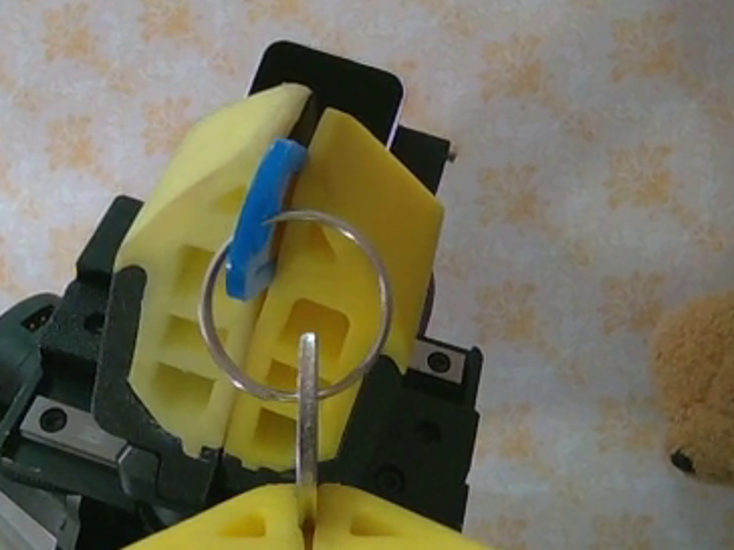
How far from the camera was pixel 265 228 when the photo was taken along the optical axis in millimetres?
96

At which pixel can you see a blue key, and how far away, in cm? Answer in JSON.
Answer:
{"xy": [261, 220], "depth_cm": 9.4}

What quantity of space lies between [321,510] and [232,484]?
0.072m

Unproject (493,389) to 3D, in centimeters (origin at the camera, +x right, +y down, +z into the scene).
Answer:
(9.8, 9.0, 63.6)

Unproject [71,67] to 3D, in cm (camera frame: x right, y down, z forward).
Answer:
(-25.6, -17.9, 65.6)

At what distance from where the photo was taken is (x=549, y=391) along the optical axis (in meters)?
0.628

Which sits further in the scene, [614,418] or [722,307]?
[614,418]

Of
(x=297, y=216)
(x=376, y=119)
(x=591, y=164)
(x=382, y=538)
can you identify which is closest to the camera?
(x=382, y=538)

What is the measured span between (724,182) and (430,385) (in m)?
0.467

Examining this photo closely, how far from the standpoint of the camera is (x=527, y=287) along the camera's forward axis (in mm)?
618

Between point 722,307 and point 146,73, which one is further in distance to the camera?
point 146,73

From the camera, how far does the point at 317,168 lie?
0.379 feet

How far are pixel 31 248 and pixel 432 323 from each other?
14.29 inches

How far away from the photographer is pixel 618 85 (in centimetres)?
58.3

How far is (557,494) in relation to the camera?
64.0cm

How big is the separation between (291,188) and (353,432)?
4.6 cm

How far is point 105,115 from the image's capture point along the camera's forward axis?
0.657 m

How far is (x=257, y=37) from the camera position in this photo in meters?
0.623
